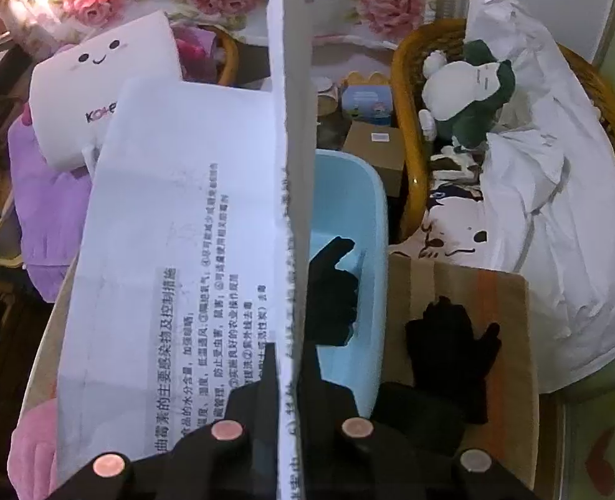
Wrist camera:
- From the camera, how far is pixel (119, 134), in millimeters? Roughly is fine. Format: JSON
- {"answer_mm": 145}
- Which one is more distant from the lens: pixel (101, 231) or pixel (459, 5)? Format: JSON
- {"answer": "pixel (459, 5)"}
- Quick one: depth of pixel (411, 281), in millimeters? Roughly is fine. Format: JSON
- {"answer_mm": 528}
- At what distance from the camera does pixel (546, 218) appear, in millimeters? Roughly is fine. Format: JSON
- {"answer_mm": 637}
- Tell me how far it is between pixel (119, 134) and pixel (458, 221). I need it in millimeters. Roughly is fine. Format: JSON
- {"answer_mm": 594}
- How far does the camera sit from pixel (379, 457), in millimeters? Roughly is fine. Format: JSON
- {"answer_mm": 71}
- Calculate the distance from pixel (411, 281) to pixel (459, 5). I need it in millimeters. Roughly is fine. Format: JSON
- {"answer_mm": 720}
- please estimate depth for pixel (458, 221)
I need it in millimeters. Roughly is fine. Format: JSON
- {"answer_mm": 631}
